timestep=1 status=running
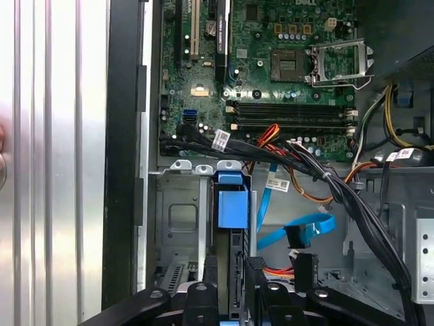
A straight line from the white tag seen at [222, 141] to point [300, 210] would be 16.0 cm long.
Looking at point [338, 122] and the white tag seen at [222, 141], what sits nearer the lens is the white tag seen at [222, 141].
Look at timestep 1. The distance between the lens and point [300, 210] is 34.8 cm.
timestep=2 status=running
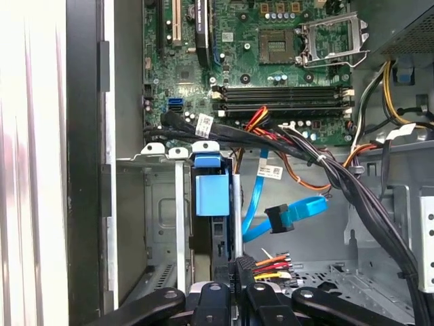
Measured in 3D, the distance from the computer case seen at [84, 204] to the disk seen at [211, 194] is 7.6 cm.
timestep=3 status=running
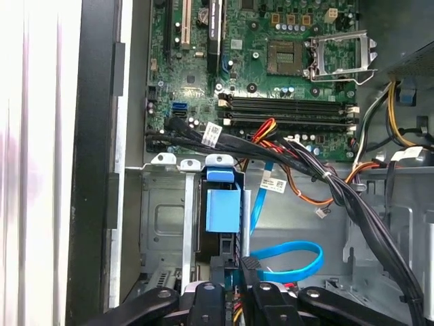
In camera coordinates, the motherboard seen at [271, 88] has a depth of 31.3 cm.
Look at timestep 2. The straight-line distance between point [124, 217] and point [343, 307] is 19.8 cm.
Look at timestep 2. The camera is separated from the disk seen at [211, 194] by 17.3 cm.
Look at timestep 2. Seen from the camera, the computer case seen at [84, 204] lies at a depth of 15.6 cm.
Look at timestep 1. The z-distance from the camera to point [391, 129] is 30.9 cm.
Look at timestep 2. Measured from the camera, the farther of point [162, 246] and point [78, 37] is point [162, 246].
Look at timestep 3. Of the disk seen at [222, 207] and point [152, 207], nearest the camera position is the disk seen at [222, 207].
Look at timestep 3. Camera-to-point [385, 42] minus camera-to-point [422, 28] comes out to 4.4 cm.
